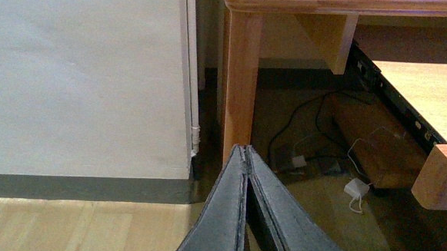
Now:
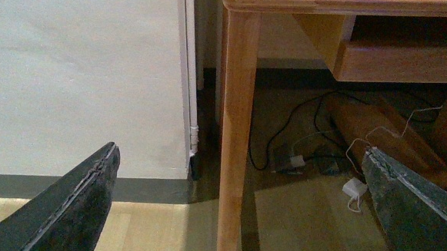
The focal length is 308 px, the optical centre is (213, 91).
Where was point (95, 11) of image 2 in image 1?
[96, 11]
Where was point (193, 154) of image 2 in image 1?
[194, 154]
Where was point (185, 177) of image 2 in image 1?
[186, 177]
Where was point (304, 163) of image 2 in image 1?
[305, 164]
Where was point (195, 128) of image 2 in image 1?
[196, 128]
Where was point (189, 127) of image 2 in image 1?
[191, 127]
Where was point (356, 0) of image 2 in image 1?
[359, 0]
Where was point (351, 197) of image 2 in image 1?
[352, 197]
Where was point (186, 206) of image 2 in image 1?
[188, 206]
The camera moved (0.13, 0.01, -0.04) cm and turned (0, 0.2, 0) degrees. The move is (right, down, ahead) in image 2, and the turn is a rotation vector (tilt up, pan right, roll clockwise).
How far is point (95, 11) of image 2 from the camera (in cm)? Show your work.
In image 1: (96, 11)
Lens distortion: small
Corrected for the turn = (96, 11) rotated by (0, -0.2, 0) degrees = (95, 11)
Parallax in x = 95 - 95 = 0 px, too small to triangulate
Depth ≈ 65.0 cm
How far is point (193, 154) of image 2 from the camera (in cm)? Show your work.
In image 1: (194, 154)
Lens distortion: small
Corrected for the turn = (194, 154) rotated by (0, -0.2, 0) degrees = (193, 154)
Parallax in x = 193 - 193 = 0 px, too small to triangulate
Depth ≈ 96.1 cm
